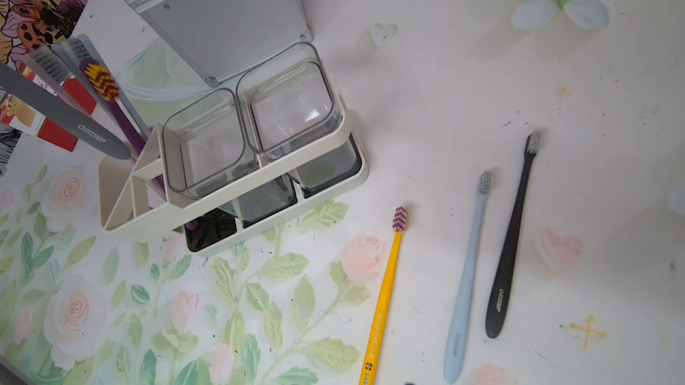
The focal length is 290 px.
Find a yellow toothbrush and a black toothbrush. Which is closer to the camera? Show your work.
Yellow toothbrush: at (399, 223), depth ~ 28.7 cm
Black toothbrush: at (500, 293), depth ~ 25.9 cm
Comparison: 25.9 < 28.7
Closer: black toothbrush
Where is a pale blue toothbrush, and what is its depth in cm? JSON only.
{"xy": [457, 341], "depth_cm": 26.0}
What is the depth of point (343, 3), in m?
0.384
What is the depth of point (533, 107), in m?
0.293
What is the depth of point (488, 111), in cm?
30.4
